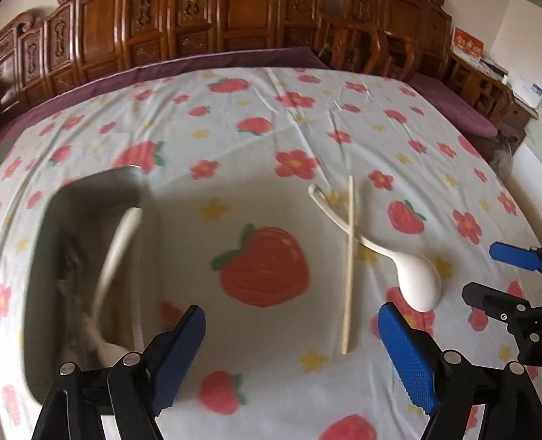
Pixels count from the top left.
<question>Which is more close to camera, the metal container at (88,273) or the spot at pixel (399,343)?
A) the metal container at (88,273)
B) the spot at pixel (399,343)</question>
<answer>B</answer>
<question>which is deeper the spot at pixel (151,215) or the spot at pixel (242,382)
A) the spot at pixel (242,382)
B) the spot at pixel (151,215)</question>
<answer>B</answer>
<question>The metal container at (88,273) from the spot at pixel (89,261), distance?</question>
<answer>0.5 in</answer>
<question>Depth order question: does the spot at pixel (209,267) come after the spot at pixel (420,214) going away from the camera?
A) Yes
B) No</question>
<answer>B</answer>
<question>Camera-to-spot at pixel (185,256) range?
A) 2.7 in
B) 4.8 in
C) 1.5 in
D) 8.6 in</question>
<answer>D</answer>
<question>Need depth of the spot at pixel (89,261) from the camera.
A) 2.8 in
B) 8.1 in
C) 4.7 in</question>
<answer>B</answer>
